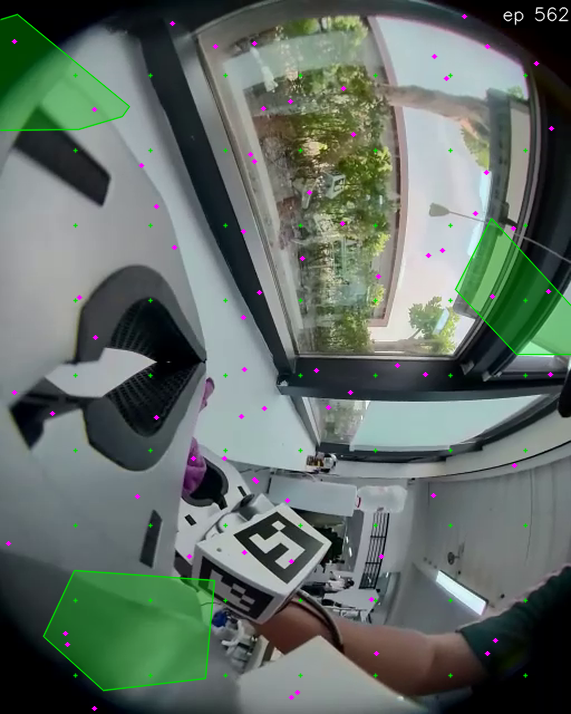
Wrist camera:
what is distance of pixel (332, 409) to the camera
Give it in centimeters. 96.8 cm
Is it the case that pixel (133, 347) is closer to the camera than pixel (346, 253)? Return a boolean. true
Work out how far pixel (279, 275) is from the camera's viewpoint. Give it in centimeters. 37.9 cm
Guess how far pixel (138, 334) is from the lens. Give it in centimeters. 7.2 cm
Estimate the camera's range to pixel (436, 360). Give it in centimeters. 45.7 cm
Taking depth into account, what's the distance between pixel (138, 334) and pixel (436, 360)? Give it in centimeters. 69.7 cm
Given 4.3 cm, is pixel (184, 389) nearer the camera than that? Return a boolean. false
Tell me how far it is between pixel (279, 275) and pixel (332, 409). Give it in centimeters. 83.1 cm
